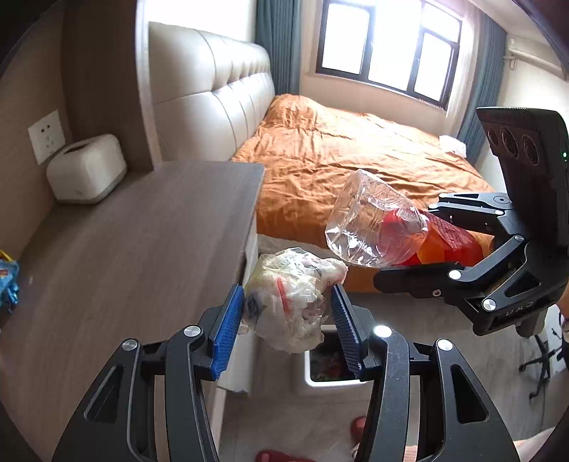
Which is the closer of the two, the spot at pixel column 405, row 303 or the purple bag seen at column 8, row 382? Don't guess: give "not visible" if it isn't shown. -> not visible
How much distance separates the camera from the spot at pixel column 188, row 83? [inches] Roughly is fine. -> Around 17in
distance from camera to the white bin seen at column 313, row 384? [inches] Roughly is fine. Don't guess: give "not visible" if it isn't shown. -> Around 20in
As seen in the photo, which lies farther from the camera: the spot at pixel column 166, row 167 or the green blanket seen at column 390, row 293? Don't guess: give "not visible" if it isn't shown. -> not visible
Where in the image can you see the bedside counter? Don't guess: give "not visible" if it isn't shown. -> column 142, row 227
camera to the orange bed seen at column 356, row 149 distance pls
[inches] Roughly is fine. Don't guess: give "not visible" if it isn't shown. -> Around 43in
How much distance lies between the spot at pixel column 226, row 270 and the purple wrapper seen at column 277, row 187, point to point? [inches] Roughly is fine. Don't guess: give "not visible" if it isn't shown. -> not visible
